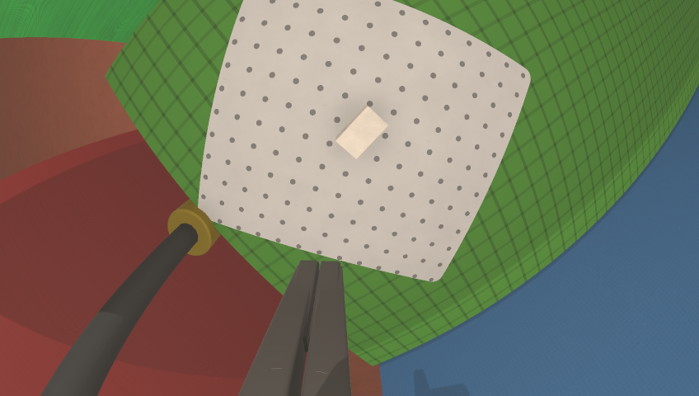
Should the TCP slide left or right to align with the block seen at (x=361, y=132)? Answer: From what I can see, right.
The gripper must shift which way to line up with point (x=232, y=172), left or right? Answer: Should be left.
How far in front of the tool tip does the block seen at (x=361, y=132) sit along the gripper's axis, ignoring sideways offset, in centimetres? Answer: The block seen at (x=361, y=132) is 24.8cm ahead.
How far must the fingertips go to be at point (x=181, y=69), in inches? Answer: Estimated at 15.3in.
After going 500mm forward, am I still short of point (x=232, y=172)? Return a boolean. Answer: false
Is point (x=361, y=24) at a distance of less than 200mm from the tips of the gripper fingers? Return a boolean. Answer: false
